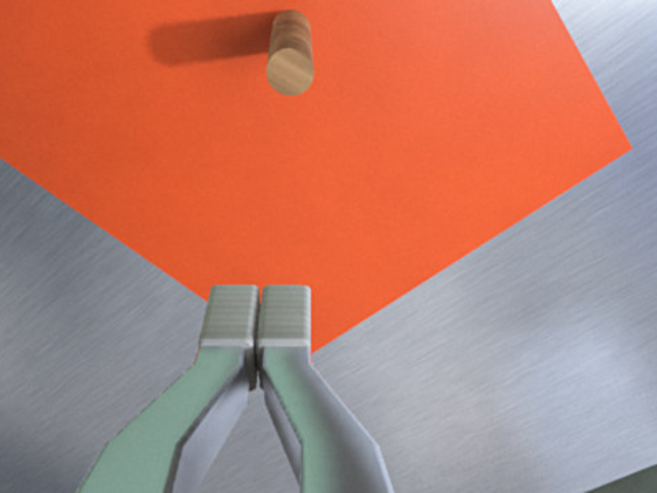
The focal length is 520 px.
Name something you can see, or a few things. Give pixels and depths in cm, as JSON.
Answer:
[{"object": "cylinder", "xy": [290, 54], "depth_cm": 25.6}]

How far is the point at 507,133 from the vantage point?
378 mm

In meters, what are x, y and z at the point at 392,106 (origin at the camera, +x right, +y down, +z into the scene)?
(0.045, -0.098, 0.361)

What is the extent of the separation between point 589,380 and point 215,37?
0.51m

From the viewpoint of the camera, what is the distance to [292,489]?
0.66 meters

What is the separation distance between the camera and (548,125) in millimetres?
375

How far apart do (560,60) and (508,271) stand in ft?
0.61

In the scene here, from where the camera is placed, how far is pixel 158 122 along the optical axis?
14.17 inches

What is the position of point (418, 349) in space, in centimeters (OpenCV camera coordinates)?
(9.0, 10.3, 51.7)

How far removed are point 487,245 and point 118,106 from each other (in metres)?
0.31

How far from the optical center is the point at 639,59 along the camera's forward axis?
35.2 cm

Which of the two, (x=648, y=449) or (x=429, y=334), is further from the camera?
(x=648, y=449)

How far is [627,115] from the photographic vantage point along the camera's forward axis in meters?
0.38

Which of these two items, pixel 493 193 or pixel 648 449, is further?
pixel 648 449

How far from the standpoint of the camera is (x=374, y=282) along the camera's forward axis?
0.46m

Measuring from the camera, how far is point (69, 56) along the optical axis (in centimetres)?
33.1

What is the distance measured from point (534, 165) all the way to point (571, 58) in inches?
3.16

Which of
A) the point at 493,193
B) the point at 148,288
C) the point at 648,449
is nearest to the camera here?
the point at 493,193
